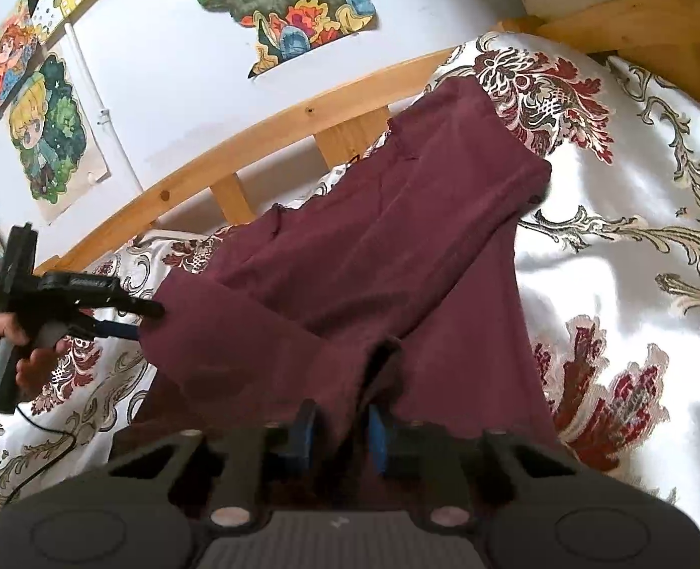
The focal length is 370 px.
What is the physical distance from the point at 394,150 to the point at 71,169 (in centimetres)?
70.6

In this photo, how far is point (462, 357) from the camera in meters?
0.170

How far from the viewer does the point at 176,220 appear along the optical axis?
62.4 cm

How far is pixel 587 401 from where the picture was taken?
0.376ft

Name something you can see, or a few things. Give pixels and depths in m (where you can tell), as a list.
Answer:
- bedspread (639, 220): 0.181 m
- black cable (74, 438)
- garment (387, 250): 0.288 m

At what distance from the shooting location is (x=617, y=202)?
0.197 metres

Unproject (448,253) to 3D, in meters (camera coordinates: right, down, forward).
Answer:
(0.063, -0.021, 0.236)

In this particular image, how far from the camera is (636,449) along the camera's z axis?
8.6cm

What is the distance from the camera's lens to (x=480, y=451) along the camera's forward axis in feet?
0.249

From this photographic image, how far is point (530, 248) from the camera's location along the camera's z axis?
0.206 metres

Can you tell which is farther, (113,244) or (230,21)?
(113,244)

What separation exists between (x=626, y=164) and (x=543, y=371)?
18.9 cm

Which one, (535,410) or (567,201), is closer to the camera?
(535,410)

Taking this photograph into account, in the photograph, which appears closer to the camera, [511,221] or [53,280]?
[511,221]

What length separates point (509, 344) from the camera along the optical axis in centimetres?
16.1

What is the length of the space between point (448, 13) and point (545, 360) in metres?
0.597

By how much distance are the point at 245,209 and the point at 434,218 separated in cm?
40.0

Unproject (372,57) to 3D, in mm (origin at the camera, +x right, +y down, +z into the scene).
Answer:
(39, -376, 533)
